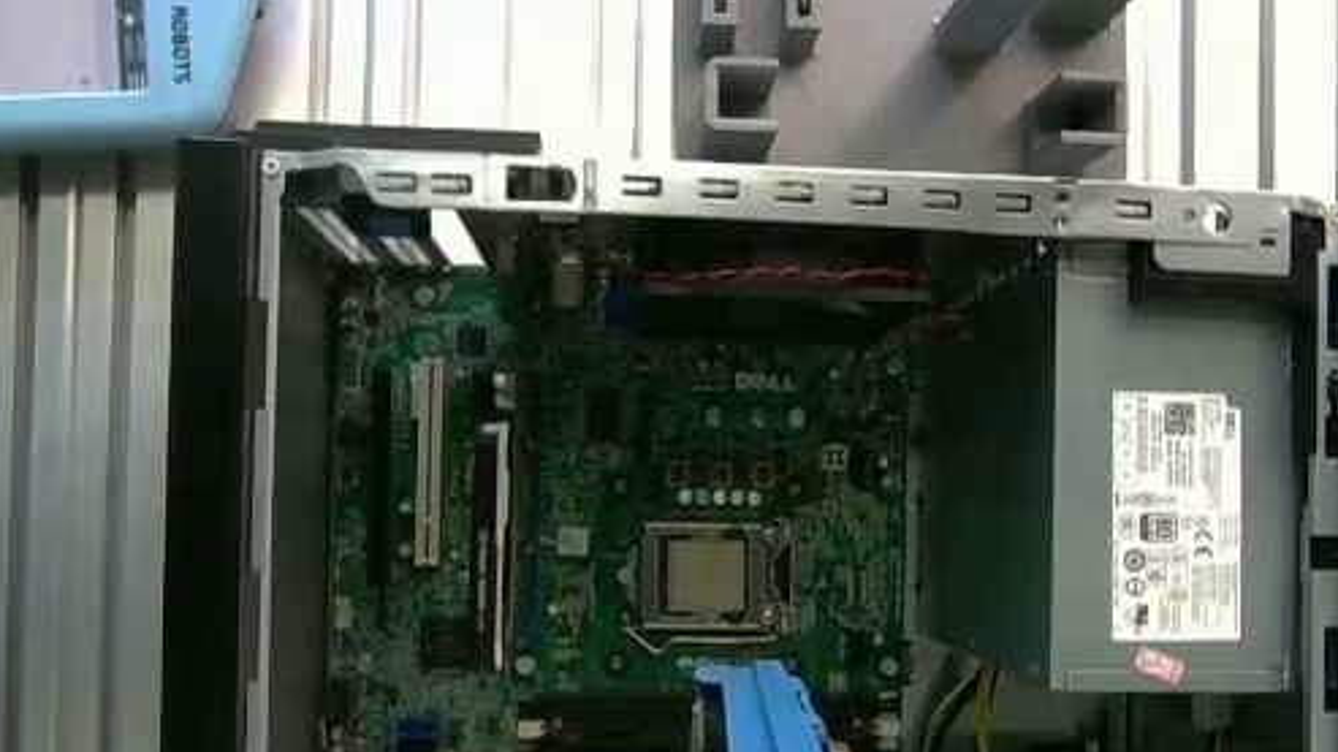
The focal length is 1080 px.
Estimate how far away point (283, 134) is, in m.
0.313
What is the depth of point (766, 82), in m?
0.446
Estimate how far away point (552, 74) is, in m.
0.473
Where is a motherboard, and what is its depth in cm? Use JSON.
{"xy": [660, 530], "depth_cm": 45.5}
